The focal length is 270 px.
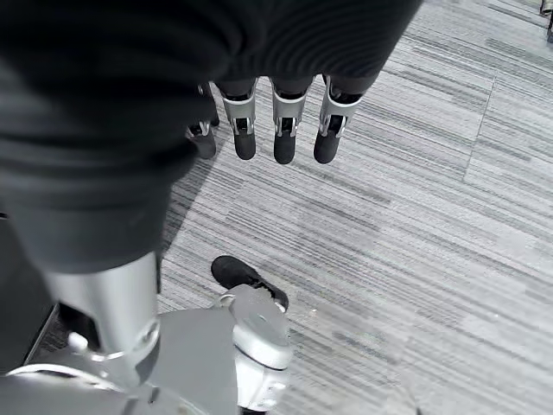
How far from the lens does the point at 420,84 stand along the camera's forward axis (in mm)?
676

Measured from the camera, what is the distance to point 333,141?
0.525ft

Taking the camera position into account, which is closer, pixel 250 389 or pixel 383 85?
pixel 250 389

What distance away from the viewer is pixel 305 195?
0.621 meters

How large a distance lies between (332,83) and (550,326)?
74.8 cm

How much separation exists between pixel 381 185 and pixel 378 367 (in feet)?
1.239

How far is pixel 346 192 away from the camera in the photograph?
24.37 inches

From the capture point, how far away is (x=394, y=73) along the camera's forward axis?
2.251 feet

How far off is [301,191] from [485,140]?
1.467ft

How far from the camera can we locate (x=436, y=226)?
1.953 ft

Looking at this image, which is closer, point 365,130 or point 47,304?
point 47,304

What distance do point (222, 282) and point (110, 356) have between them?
1.639 ft

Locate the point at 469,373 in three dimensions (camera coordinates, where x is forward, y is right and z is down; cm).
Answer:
(52.7, 39.9, 29.7)

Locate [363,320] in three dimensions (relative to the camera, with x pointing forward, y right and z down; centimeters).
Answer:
(55.6, 20.3, 20.2)

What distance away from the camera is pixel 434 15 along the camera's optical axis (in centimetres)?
72.0

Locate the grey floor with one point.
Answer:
(415, 217)

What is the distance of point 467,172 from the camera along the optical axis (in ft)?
2.039
